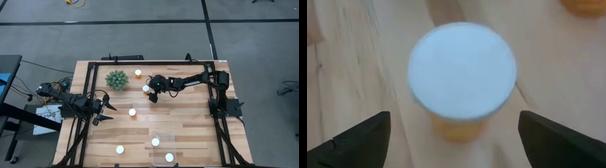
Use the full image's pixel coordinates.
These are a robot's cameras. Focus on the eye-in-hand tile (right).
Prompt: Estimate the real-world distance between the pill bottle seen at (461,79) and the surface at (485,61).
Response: 1.3cm

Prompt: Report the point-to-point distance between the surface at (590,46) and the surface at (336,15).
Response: 20.5cm

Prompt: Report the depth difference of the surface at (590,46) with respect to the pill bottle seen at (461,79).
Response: 8.2cm

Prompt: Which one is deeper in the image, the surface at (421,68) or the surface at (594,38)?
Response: the surface at (594,38)

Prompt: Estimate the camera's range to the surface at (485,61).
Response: 9.7cm

